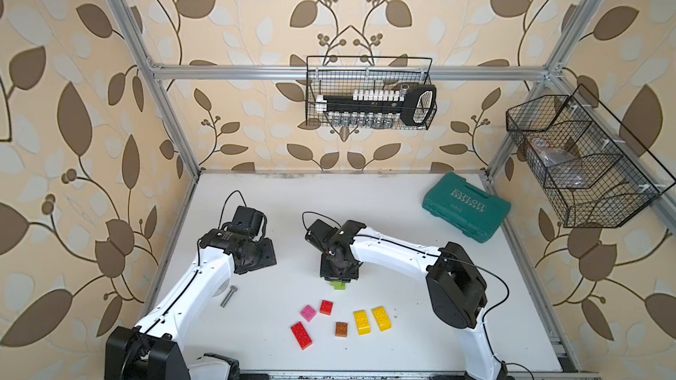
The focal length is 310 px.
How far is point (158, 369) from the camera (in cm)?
39.9
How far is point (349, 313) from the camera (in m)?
0.877
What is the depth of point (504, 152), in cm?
115.9
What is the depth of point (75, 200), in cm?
68.1
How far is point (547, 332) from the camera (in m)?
0.860
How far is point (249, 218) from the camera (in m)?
0.655
